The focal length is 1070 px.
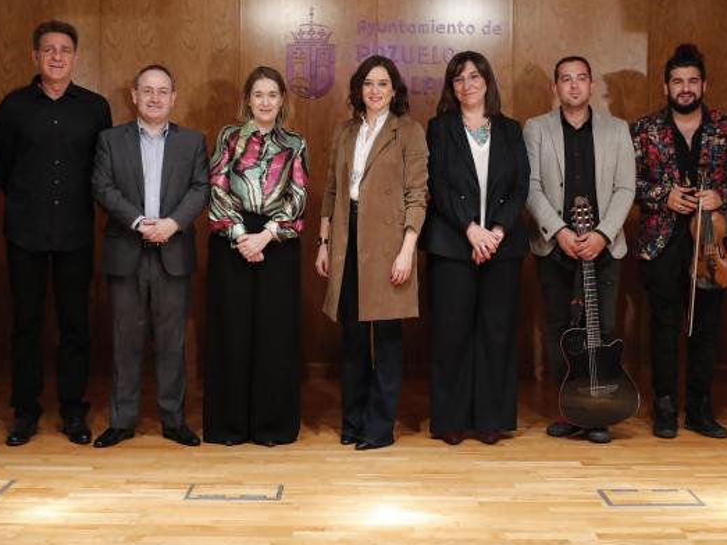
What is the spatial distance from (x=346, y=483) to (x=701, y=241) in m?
1.91

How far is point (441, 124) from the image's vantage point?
15.2ft

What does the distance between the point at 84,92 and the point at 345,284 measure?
1.42 metres

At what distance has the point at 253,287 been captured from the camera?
14.8 ft

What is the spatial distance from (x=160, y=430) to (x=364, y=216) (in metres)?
1.40

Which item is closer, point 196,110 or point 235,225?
point 235,225

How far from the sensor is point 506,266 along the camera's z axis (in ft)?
15.1

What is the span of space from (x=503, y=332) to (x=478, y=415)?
1.23ft

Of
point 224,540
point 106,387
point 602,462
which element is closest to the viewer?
point 224,540

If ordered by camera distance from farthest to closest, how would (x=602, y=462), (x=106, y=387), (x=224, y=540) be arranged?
1. (x=106, y=387)
2. (x=602, y=462)
3. (x=224, y=540)

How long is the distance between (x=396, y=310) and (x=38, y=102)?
177 cm

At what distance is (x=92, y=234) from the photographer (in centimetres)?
467

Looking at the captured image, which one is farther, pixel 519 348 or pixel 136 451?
pixel 519 348

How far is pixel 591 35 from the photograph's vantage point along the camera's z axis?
6117 millimetres

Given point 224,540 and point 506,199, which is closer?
point 224,540

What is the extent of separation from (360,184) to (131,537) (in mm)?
1756

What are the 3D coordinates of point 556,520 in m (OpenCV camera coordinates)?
(0.65, 0.83, 3.59)

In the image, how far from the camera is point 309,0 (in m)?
6.07

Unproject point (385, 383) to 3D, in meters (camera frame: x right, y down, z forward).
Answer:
(0.10, 0.47, 4.58)

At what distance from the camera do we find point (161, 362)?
15.1ft

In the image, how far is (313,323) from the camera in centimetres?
623

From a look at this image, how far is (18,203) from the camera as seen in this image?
451cm

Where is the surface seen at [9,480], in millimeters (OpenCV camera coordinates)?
(-1330, 779, 4023)
